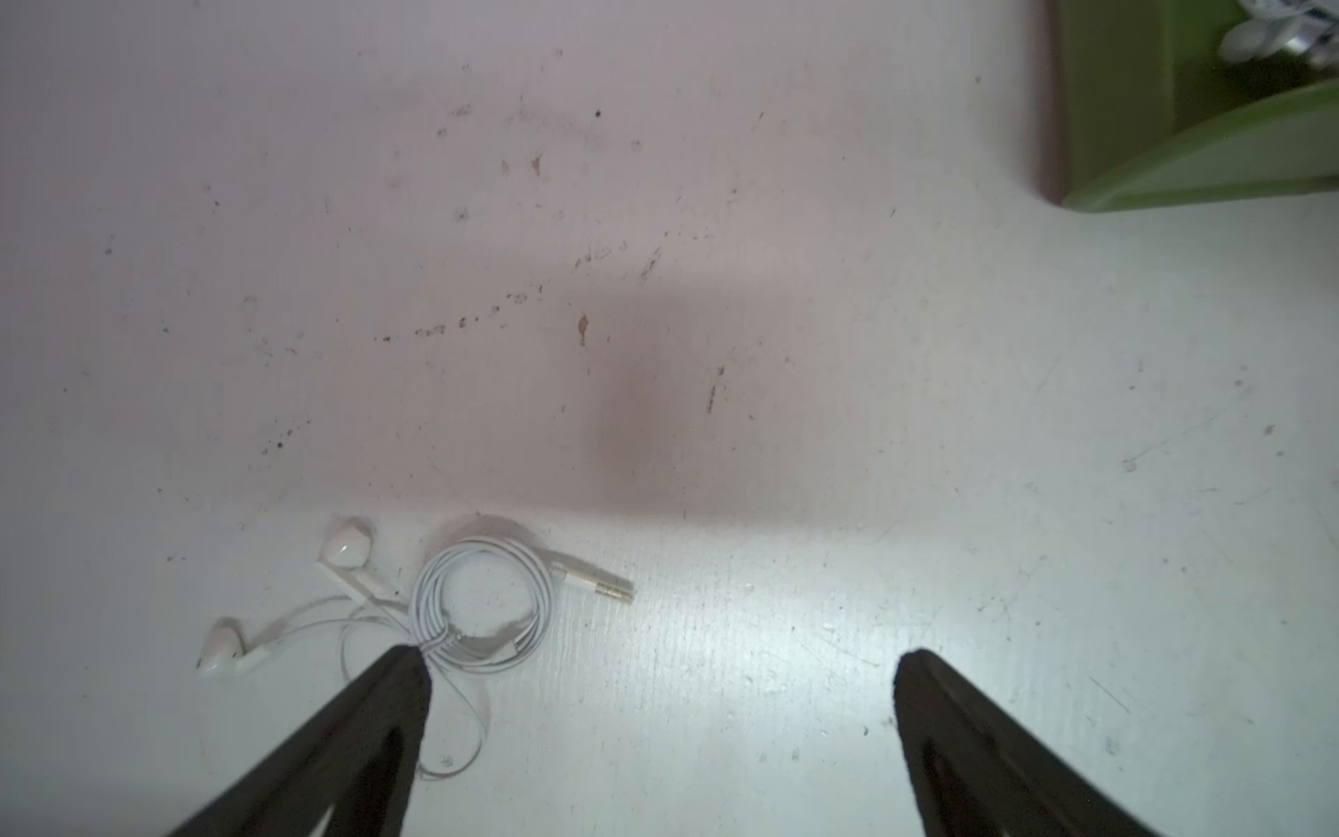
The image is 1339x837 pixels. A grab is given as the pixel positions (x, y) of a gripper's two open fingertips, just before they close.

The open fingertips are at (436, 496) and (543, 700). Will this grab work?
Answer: Yes

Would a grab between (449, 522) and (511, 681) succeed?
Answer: Yes

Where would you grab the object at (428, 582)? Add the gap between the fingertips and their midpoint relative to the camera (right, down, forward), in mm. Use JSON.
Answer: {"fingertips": [[462, 504], [539, 681]], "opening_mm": 69, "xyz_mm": [-65, 64, 177]}

